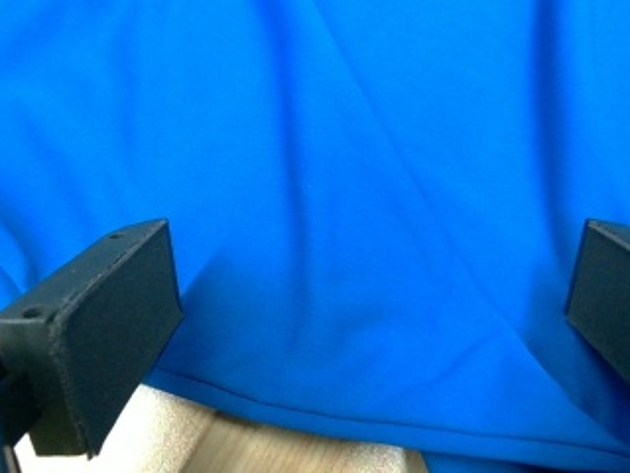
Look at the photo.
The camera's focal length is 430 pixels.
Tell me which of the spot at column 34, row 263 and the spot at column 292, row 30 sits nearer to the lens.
Closer: the spot at column 34, row 263
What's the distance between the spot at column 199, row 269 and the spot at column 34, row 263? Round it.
5 centimeters or so.
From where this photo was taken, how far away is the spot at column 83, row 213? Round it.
Looks like 14 centimeters.
